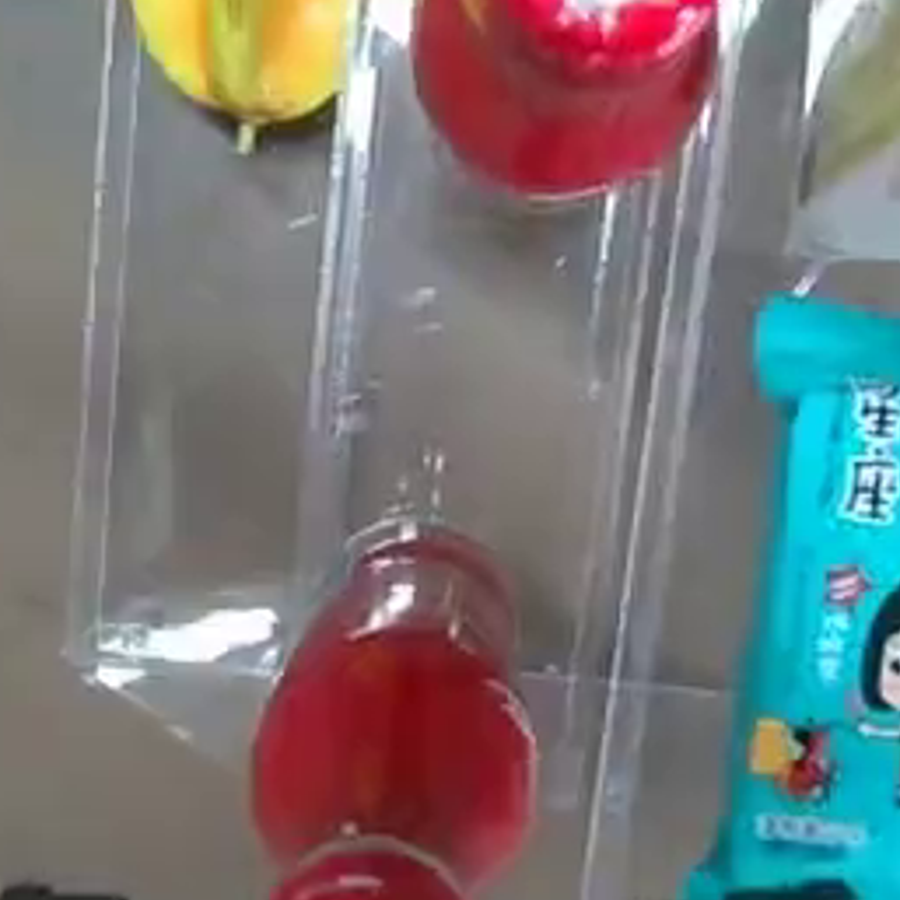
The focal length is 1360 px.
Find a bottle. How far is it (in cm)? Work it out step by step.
Position in the image: (393, 761)
Edge pixels: (253, 808), (530, 808)
Span in the image = 530 - 253 = 277 px
Actual span ≈ 4.8 cm
Distance from the camera = focal length × actual span / span in the image = 1360 × 4.8 / 277 = 23.6 cm
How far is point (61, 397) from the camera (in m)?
0.415
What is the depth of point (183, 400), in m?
0.417
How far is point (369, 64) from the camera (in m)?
0.369
